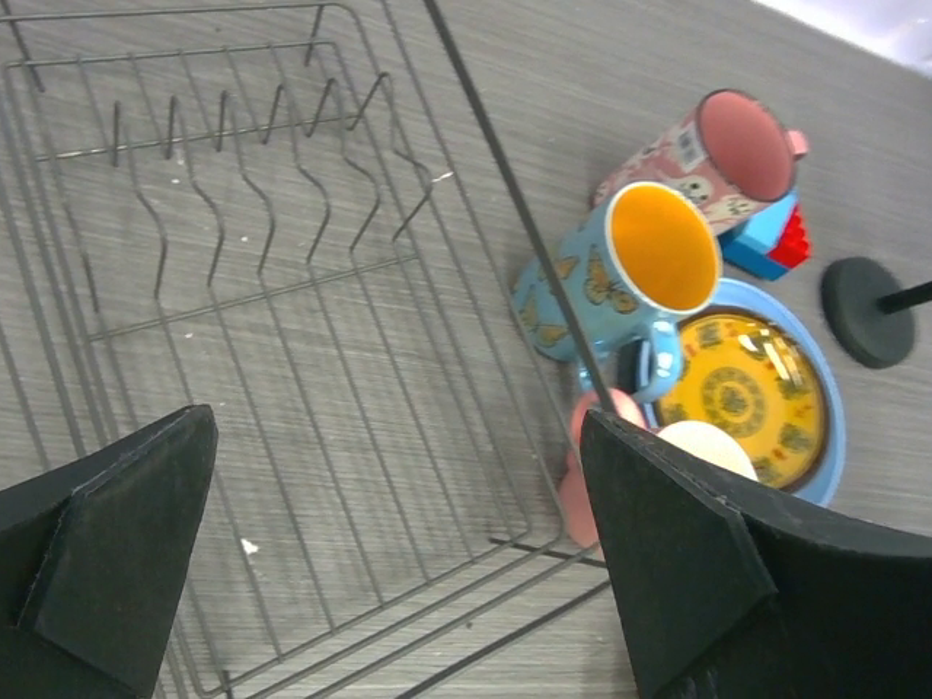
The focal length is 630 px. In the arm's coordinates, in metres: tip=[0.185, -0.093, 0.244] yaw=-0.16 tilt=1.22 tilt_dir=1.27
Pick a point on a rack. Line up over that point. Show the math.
Rack: pixel (245, 248)
Where the gripper would land: (253, 508)
Offset right in the picture ≈ -0.018 m
Offset up in the picture ≈ 0.160 m
Picture right, in the arm's axes = (cos(yaw), sin(yaw)) = (cos(-0.16), sin(-0.16)) = (0.987, -0.159)
Picture up, in the arm's axes = (-sin(yaw), cos(yaw)) = (0.159, 0.987)
Move = offset right × picture right + offset up × picture up = -0.018 × (0.987, -0.159) + 0.160 × (0.159, 0.987) = (0.008, 0.161) m
Target = tip + move = (0.185, -0.093) + (0.008, 0.161) = (0.193, 0.068) m
Distance to move = √(0.008² + 0.161²) = 0.161 m
Lined up before moving (within 0.02 m)? 0.161 ≥ 0.02, so no
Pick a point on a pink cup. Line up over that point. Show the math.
Pink cup: pixel (725, 156)
Where the gripper would land: (253, 508)
Offset right in the picture ≈ 0.269 m
Offset up in the picture ≈ 0.221 m
Picture right, in the arm's axes = (cos(yaw), sin(yaw)) = (cos(-0.16), sin(-0.16)) = (0.987, -0.159)
Picture up, in the arm's axes = (-sin(yaw), cos(yaw)) = (0.159, 0.987)
Move = offset right × picture right + offset up × picture up = 0.269 × (0.987, -0.159) + 0.221 × (0.159, 0.987) = (0.301, 0.175) m
Target = tip + move = (0.185, -0.093) + (0.301, 0.175) = (0.486, 0.082) m
Distance to move = √(0.301² + 0.175²) = 0.348 m
Lined up before moving (within 0.02 m)? 0.348 ≥ 0.02, so no
